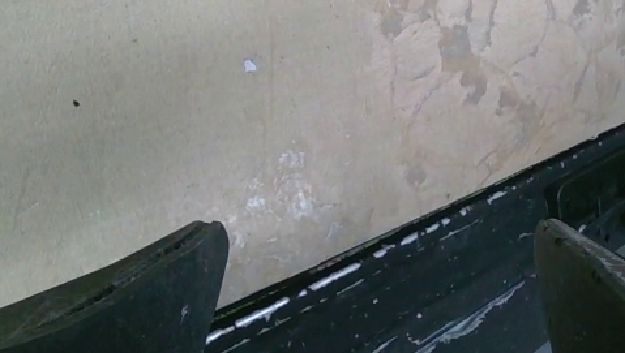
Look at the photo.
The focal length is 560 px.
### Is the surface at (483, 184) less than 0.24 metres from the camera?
no

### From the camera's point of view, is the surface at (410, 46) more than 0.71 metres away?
no

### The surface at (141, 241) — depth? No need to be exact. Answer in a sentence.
The surface at (141, 241) has a depth from the camera of 0.23 metres.

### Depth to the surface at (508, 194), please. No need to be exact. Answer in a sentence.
Relative to the camera, the surface at (508, 194) sits at a depth of 0.33 metres.

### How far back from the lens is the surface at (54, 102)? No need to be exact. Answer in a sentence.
In camera coordinates, the surface at (54, 102) has a depth of 0.21 metres.

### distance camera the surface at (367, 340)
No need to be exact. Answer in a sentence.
By my estimate, the surface at (367, 340) is 0.29 metres from the camera.

